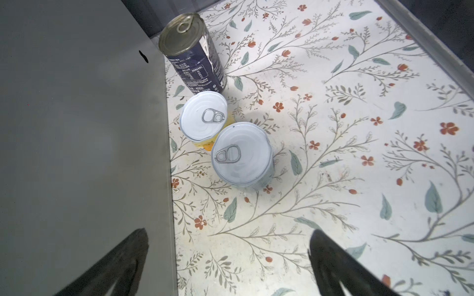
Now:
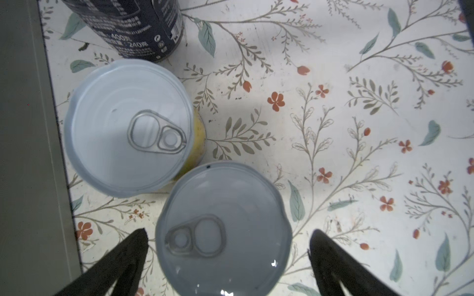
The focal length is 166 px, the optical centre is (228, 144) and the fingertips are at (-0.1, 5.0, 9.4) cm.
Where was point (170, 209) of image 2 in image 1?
[216, 144]
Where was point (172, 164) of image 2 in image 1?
[218, 127]
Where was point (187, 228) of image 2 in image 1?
[224, 151]
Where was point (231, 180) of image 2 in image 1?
[242, 129]
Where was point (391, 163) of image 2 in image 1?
[367, 133]
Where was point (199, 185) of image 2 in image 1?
[228, 133]
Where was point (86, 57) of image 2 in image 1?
[182, 102]
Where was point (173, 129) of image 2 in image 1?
[219, 114]
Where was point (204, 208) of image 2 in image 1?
[231, 142]
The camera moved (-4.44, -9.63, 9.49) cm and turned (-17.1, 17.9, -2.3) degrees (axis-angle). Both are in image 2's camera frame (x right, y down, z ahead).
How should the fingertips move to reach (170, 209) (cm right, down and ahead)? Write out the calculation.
Same point in image 1: (216, 144)
Lens distortion: small
Corrected for the turn = (216, 144) rotated by (17.1, -17.9, 2.3) degrees = (159, 89)
Shift in y = 89 - 209 = -120 px
Pixels from centre = 89 - 144 = -55 px
Depth = (focal length × move down - pixels from centre × move ahead) / shift = (166 × (-9.63) - (-55) × 9.49) / (-120) = (-1598.58 - (-521.95)) / (-120) = -1076.63 / (-120) = 9.0 cm
Right of the camera ≈ -3.2 cm
Down from the camera ≈ 3.3 cm
From the fingertips = (right, down, depth) - fingertips = (-3.2, 3.3, 9.0) - (-0.1, 5.0, 9.4) = (-3.1, -1.7, -0.4) cm
If I closed now, would that point be between the fingertips? maybe
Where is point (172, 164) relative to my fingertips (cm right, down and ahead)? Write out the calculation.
Same point in image 1: (218, 127)
Lens distortion: small
Corrected for the turn = (218, 127) rotated by (17.1, -17.9, 2.3) degrees = (161, 68)
Shift in y = 68 - 164 = -96 px
Pixels from centre = 68 - 144 = -76 px
Depth = (focal length × move down - pixels from centre × move ahead) / shift = (166 × (-9.63) - (-76) × 9.49) / (-96) = (-1598.58 - (-721.24)) / (-96) = -877.34 / (-96) = 9.1 cm
Right of the camera = (x - centre x) × depth / focal length = (172 - 228) × 9.1 / 166 = -3.1 cm
Down from the camera = (y - centre y) × depth / focal length = (164 - 144) × 9.1 / 166 = 1.1 cm
From the fingertips = (right, down, depth) - fingertips = (-3.1, 1.1, 9.1) - (-0.1, 5.0, 9.4) = (-3.0, -3.9, -0.3) cm
If I closed now, would that point be between the fingertips? no
